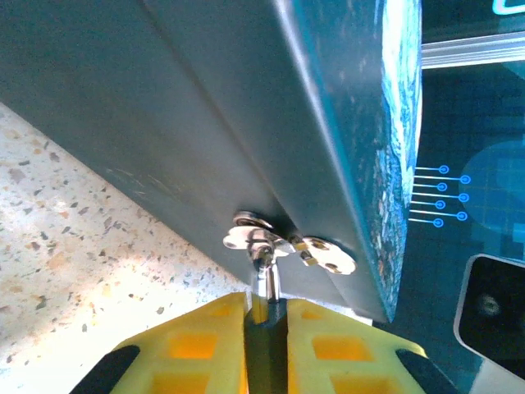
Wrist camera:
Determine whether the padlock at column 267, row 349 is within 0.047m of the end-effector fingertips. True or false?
True.
